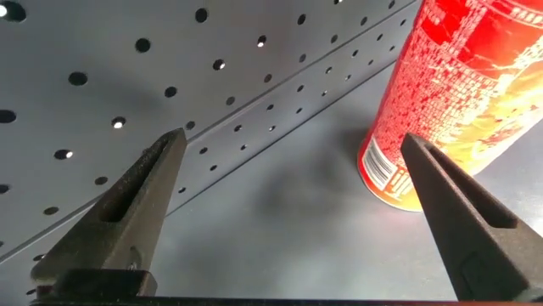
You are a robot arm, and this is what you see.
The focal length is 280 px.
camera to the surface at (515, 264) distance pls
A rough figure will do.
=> 7cm
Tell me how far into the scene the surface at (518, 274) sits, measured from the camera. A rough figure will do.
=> 7cm
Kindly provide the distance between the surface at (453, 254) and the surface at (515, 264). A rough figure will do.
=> 2cm
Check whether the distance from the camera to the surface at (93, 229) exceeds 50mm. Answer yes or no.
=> yes
